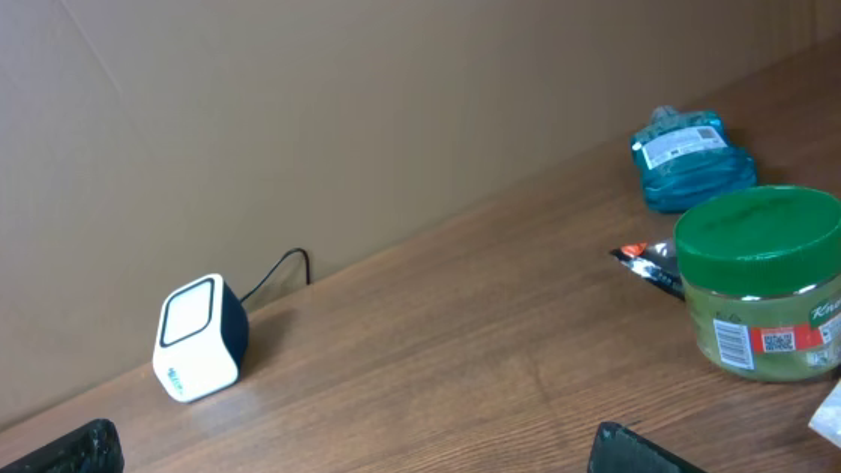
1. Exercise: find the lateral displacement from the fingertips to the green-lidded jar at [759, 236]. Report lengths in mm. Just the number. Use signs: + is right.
193
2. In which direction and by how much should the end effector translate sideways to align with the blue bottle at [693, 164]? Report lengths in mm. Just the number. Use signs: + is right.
279
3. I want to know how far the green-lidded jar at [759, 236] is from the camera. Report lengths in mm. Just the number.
232
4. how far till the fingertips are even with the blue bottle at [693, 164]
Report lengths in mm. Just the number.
332
